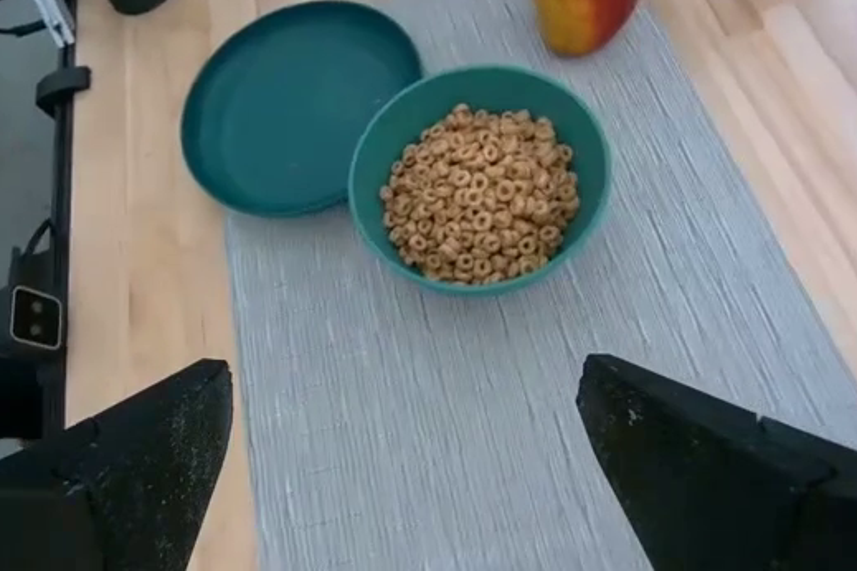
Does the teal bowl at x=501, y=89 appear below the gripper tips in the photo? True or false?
False

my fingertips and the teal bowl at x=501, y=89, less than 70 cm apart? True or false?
True

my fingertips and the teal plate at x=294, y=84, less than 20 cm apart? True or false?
False

